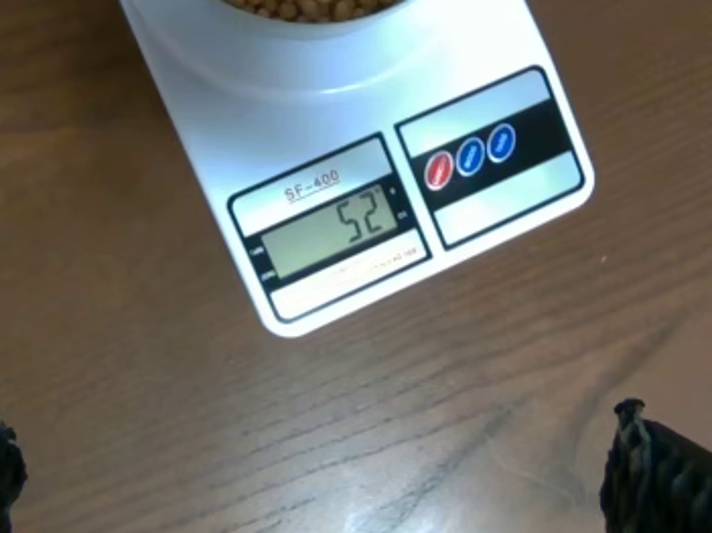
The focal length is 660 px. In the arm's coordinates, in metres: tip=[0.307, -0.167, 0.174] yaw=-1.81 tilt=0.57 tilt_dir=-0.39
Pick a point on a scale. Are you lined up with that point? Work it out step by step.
Scale: at (382, 140)
Going straight down, the gripper lands at: (274, 349)
Gap right in the image ≈ 0.041 m
Gap up in the image ≈ 0.084 m
Image right, in the arm's axes = (cos(yaw), sin(yaw)) = (cos(-1.81), sin(-1.81)) = (-0.237, -0.972)
Image up, in the arm's axes = (-sin(yaw), cos(yaw)) = (0.972, -0.237)
Move = gap right × image right + gap up × image up = 0.041 × (-0.237, -0.972) + 0.084 × (0.972, -0.237) = (0.072, -0.060) m
New position = tip + move = (0.307, -0.167) + (0.072, -0.060) = (0.379, -0.227) m
Distance to move = √(0.072² + (-0.060)²) = 0.094 m
Lined up (within 0.02 m)? 0.094 ≥ 0.02, so no
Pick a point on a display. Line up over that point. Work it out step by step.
Display: at (349, 221)
Going straight down, the gripper lands at: (274, 349)
Gap right in the image ≈ 0.028 m
Gap up in the image ≈ 0.052 m
Image right, in the arm's axes = (cos(yaw), sin(yaw)) = (cos(-1.81), sin(-1.81)) = (-0.237, -0.972)
Image up, in the arm's axes = (-sin(yaw), cos(yaw)) = (0.972, -0.237)
Move = gap right × image right + gap up × image up = 0.028 × (-0.237, -0.972) + 0.052 × (0.972, -0.237) = (0.044, -0.040) m
New position = tip + move = (0.307, -0.167) + (0.044, -0.040) = (0.351, -0.207) m
Distance to move = √(0.044² + (-0.040)²) = 0.059 m
Lined up to begin with (within 0.02 m)? 0.059 ≥ 0.02, so no
